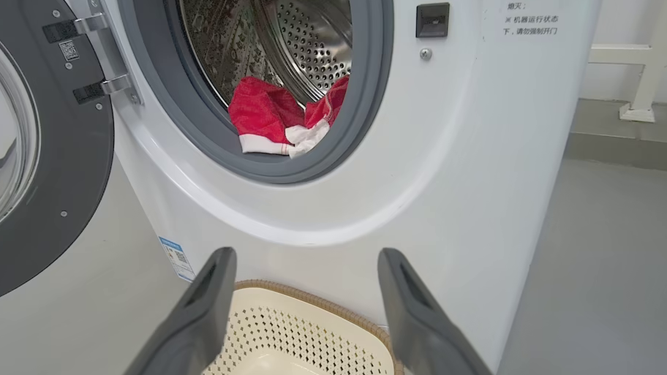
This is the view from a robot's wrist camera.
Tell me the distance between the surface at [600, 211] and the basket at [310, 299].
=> 65.4 cm
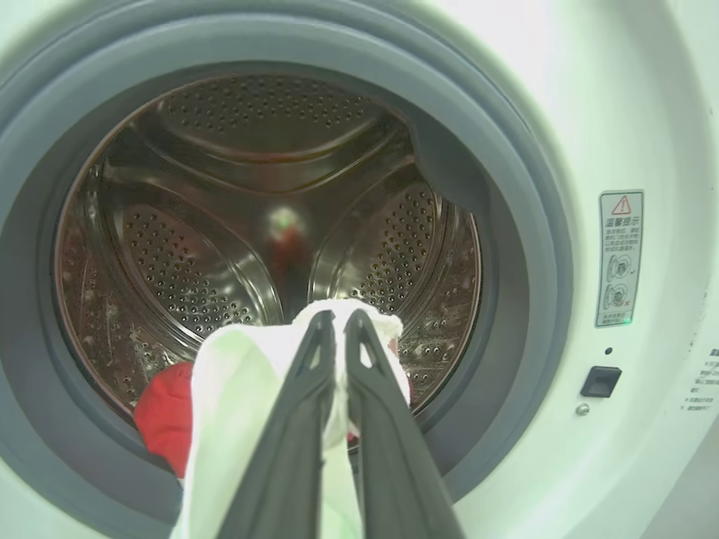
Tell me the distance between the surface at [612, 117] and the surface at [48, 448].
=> 35.6 cm
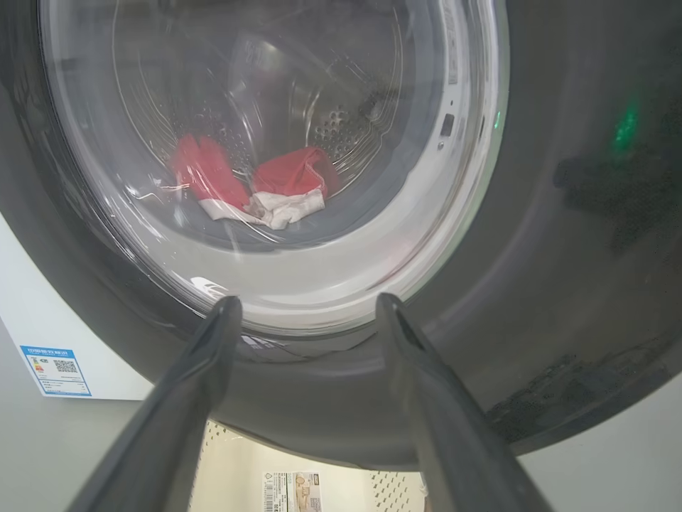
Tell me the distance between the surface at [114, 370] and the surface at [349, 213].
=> 40.2 cm
